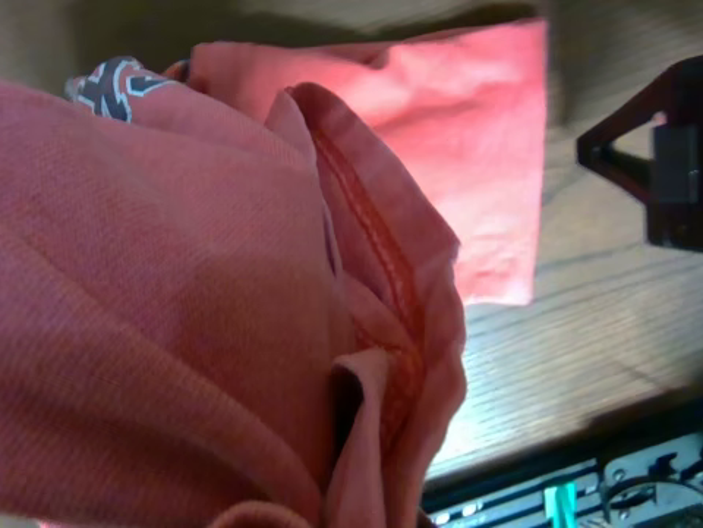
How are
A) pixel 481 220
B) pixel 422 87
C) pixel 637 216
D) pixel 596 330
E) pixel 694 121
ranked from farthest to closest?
pixel 596 330
pixel 637 216
pixel 481 220
pixel 422 87
pixel 694 121

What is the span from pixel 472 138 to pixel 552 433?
0.790ft

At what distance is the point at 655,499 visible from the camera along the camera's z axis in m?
0.361

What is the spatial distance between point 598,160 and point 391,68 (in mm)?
114

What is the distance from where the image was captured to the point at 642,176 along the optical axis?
0.737 ft

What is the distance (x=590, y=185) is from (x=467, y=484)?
0.227 metres

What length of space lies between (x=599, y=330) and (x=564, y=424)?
0.077 m

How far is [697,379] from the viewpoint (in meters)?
0.369

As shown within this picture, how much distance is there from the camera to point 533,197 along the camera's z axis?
0.259 metres

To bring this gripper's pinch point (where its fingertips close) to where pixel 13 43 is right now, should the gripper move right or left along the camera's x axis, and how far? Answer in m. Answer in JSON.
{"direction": "left", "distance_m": 0.155}

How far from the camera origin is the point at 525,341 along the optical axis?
0.330 metres

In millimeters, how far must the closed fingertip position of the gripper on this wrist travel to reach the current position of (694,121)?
159

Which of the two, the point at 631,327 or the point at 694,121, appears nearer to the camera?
the point at 694,121

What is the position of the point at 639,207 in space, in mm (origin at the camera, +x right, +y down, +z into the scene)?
(178, -35, 311)

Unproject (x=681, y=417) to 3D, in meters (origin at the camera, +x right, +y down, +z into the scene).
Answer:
(0.238, 0.111, 0.363)

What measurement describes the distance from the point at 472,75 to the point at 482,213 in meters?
0.068

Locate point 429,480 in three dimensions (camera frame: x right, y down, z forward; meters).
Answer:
(0.058, 0.161, 0.359)

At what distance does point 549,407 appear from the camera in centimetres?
35.5

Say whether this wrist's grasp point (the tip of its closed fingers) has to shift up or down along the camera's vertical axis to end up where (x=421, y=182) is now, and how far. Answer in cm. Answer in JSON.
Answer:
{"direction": "up", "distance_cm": 7.4}

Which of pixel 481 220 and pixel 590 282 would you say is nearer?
pixel 481 220

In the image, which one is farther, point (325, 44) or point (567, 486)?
point (567, 486)

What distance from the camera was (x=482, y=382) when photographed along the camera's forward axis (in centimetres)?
33.6

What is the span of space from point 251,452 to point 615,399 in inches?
14.41

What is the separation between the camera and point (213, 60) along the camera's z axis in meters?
0.210

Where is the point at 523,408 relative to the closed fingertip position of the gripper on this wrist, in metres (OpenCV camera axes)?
(0.131, 0.069, 0.255)

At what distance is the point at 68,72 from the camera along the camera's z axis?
0.739 ft

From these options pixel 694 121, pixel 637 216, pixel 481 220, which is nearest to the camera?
pixel 694 121
